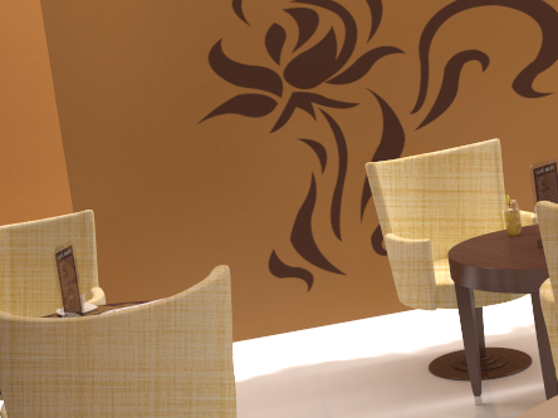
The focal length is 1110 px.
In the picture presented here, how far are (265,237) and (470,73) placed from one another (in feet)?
4.63

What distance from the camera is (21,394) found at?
3103 mm

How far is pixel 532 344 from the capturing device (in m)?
5.58

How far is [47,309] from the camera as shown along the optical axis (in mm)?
5103

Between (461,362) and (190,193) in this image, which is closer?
(461,362)

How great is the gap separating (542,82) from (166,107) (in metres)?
2.05

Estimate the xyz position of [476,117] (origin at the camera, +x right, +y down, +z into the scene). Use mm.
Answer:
(1063, -497, 6064)

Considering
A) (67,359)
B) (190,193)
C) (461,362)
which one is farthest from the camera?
(190,193)

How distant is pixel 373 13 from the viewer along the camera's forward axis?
5880mm

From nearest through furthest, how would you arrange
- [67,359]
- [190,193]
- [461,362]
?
[67,359], [461,362], [190,193]

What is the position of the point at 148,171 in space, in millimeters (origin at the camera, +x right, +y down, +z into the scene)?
(-674, -196, 5742)

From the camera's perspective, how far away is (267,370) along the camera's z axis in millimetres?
5707

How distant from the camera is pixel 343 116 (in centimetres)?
591

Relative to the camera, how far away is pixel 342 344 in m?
6.00

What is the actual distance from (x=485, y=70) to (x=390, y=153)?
27.0 inches

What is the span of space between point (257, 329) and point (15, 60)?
1889 mm

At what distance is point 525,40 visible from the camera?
6.07 metres

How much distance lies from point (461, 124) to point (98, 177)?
1965mm

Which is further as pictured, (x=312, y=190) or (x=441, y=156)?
(x=312, y=190)

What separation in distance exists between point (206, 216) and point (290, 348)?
86cm

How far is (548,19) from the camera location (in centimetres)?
608

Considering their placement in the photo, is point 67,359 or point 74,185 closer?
point 67,359

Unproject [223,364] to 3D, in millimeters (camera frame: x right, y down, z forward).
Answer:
(-164, 452, 3270)
